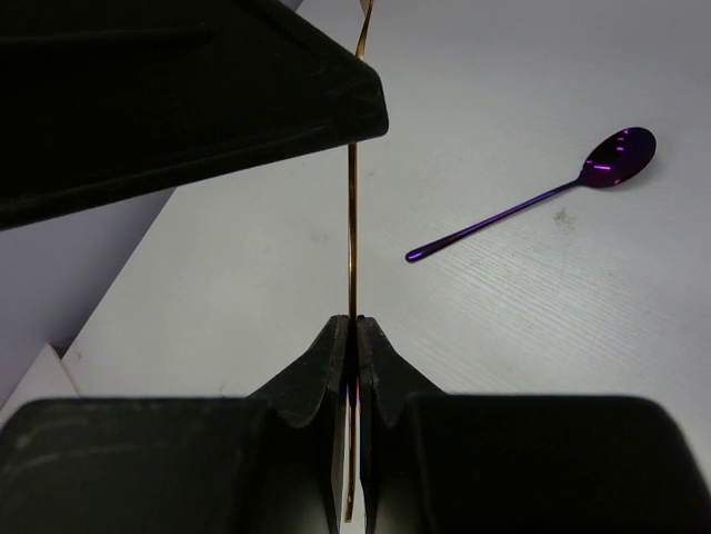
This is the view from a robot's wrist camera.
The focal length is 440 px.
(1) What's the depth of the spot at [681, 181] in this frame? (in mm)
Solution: 312
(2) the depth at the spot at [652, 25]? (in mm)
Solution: 364
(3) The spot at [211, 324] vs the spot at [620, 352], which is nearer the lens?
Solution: spot at [620, 352]
